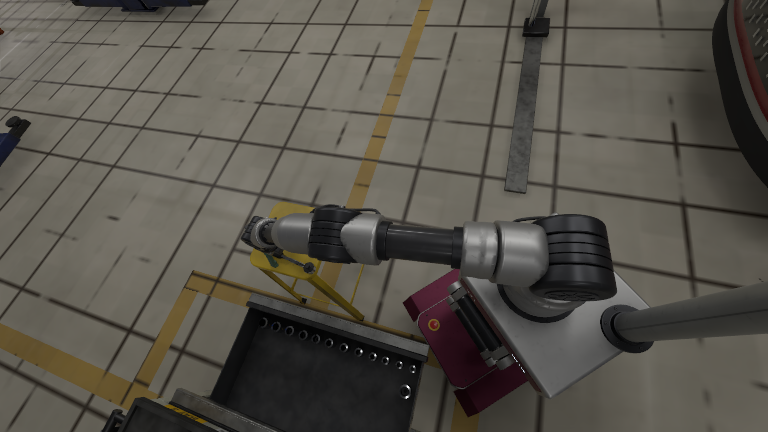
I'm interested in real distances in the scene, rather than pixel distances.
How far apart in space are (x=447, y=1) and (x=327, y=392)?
3.07m

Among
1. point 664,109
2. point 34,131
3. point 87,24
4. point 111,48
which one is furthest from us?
point 87,24

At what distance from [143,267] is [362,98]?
1909 millimetres

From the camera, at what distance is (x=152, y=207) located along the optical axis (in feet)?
7.05

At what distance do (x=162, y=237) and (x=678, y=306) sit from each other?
250.6 cm

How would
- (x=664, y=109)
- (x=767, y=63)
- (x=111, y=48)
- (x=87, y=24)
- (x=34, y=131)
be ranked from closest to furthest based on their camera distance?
(x=767, y=63), (x=664, y=109), (x=34, y=131), (x=111, y=48), (x=87, y=24)

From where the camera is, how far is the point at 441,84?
7.236ft

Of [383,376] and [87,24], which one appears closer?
[383,376]

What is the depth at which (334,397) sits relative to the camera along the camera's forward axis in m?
0.91

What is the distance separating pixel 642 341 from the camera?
53.3 cm

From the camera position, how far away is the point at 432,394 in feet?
4.51

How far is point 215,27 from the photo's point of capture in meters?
3.07

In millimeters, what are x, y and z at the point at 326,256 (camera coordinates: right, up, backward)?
(-101, -71, -520)

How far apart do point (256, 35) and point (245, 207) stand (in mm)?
1934

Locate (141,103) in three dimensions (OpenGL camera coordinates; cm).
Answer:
(-222.4, 103.2, -271.4)

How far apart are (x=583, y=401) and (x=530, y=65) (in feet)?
6.77

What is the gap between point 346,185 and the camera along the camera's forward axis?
195.6cm

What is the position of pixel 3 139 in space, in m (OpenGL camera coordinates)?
(-3.229, 0.649, -2.512)

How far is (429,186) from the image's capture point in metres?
1.85

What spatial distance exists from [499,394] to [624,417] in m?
0.56

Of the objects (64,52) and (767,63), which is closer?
(767,63)

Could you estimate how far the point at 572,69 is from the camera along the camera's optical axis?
206.4 centimetres
